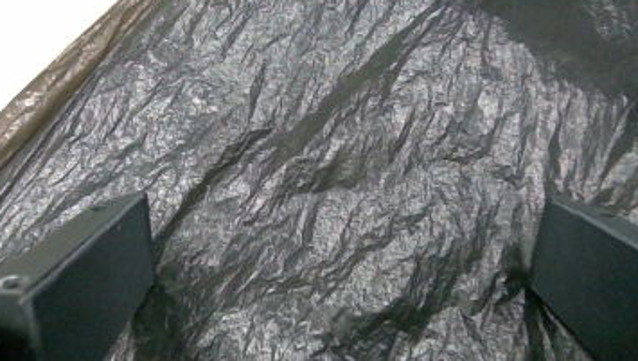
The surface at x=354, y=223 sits 12 cm from the camera.
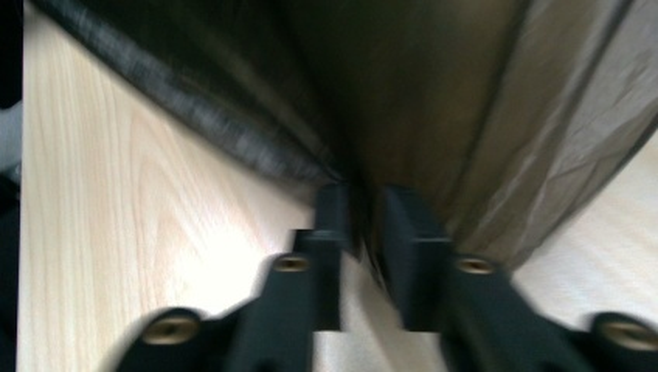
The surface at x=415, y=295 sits 7 cm from the camera.
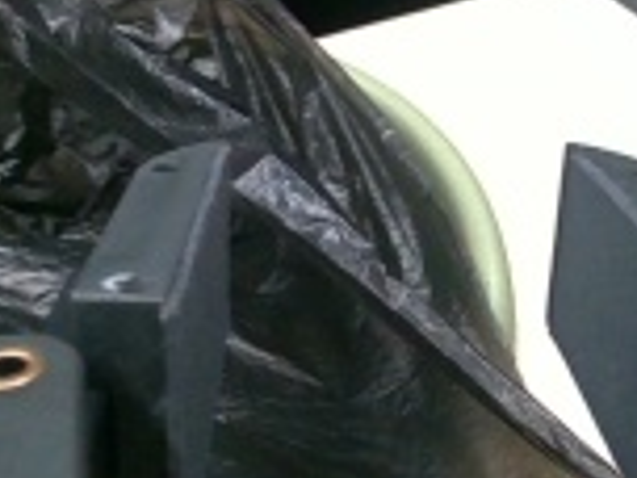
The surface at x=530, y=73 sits 59 cm from the camera.
